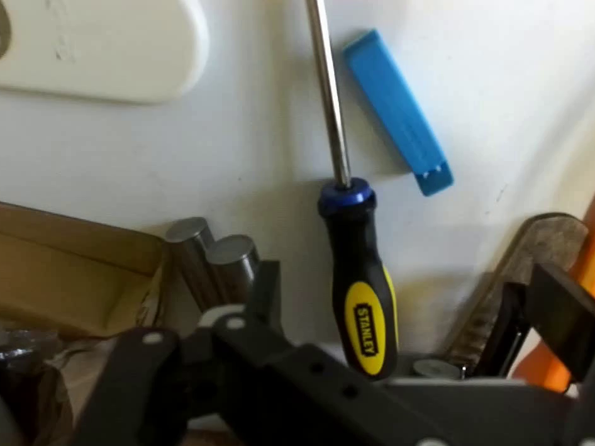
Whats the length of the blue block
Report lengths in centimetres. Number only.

6.1

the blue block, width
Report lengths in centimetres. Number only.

1.4

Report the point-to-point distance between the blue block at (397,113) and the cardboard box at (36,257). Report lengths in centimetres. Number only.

16.1

